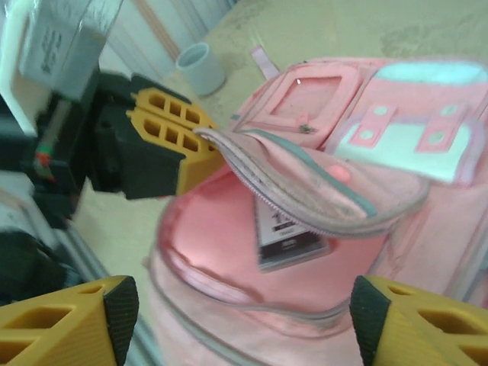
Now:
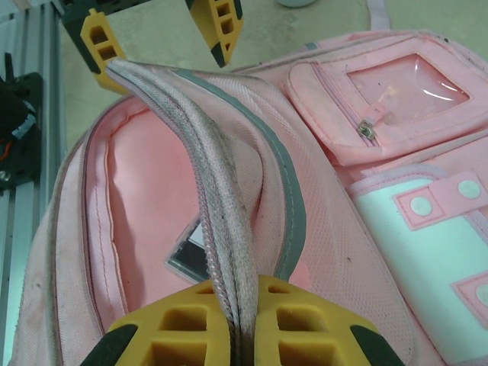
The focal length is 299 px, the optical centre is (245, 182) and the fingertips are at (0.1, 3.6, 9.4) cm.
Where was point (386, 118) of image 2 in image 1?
[310, 116]
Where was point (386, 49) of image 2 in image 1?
[279, 88]
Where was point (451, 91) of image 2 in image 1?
[330, 81]
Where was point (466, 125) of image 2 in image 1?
[352, 88]
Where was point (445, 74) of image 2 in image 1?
[320, 76]
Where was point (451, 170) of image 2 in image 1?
[364, 111]
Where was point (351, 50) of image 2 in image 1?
[261, 102]
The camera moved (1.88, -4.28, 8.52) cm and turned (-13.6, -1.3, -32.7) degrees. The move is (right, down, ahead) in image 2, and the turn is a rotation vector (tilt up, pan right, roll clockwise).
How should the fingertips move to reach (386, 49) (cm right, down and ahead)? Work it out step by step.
Same point in image 1: (279, 88)
Lens distortion: too large to triangulate
Depth ≈ 26.9 cm
Right of the camera = (x - centre x) × depth / focal length = (386 - 245) × 26.9 / 299 = 12.7 cm
Down from the camera = (y - centre y) × depth / focal length = (49 - 182) × 26.9 / 299 = -12.0 cm
Offset = (right, down, depth) - fingertips = (12.7, -12.0, 26.9) - (0.1, 3.6, 9.4) = (12.6, -15.6, 17.5) cm
Would closing now pinch that exact spot? no
